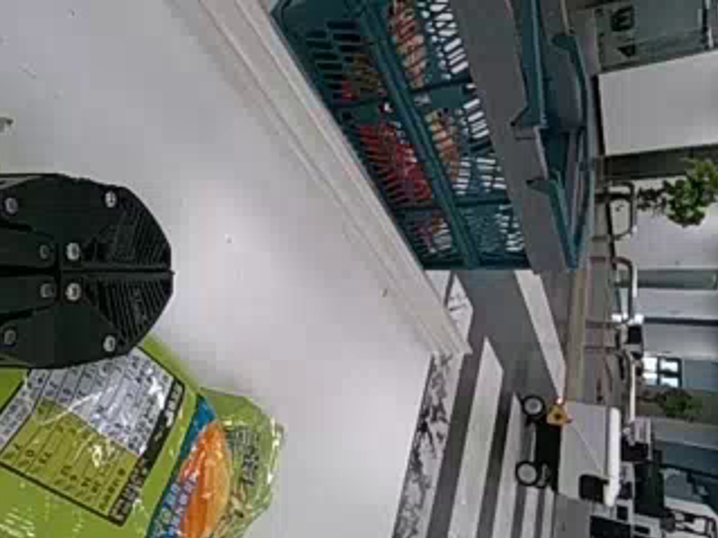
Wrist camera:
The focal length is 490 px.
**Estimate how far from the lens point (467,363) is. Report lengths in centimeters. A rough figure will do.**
approximately 304 cm

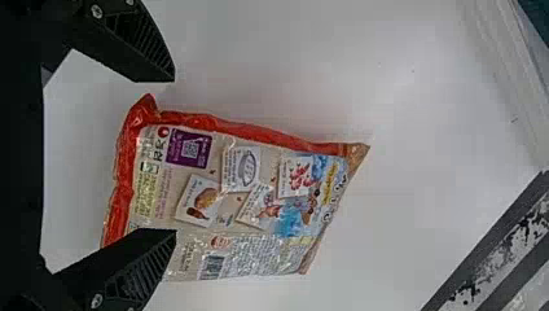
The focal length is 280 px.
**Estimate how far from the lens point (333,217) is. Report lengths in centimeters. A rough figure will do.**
approximately 34 cm

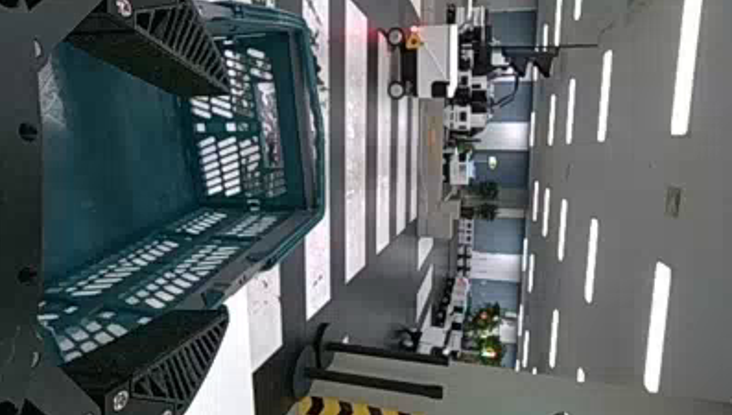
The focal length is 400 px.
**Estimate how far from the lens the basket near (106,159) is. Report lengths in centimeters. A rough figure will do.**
approximately 35 cm

